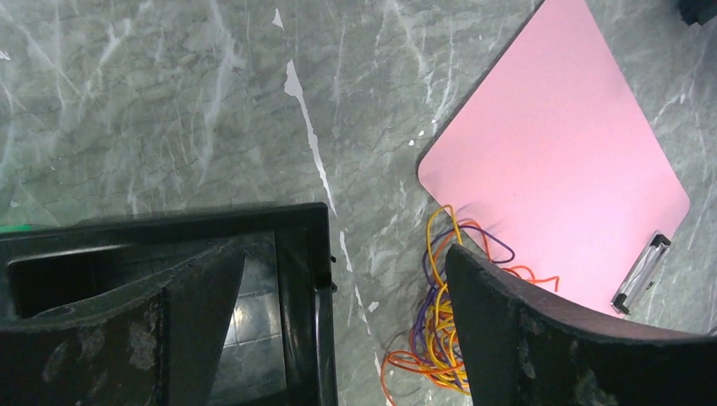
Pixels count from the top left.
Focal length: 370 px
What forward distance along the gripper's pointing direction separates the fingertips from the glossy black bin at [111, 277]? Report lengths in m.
Roughly 0.012m.
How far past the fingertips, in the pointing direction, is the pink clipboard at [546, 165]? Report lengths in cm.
Roughly 14.7cm.
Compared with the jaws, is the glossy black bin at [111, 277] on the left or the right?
Left.
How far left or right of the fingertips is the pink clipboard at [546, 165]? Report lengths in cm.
Right: 16.9cm.
